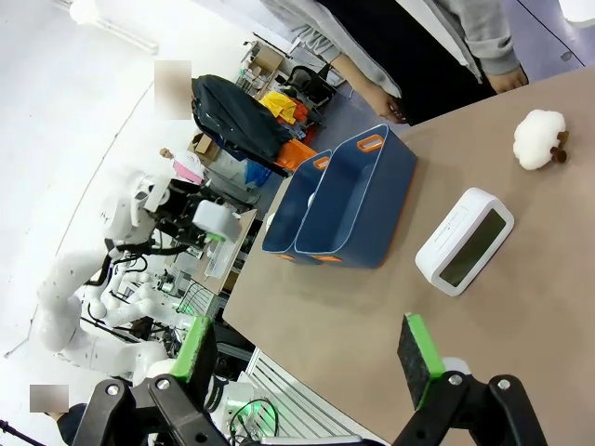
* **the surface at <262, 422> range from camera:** 92 centimetres
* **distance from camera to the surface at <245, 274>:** 121 centimetres
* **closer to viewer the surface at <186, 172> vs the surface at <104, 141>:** the surface at <104, 141>
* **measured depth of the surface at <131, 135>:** 448 centimetres
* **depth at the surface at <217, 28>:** 438 centimetres
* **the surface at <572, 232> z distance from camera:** 30 centimetres
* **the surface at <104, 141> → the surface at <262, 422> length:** 466 centimetres
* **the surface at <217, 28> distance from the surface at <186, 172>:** 228 centimetres
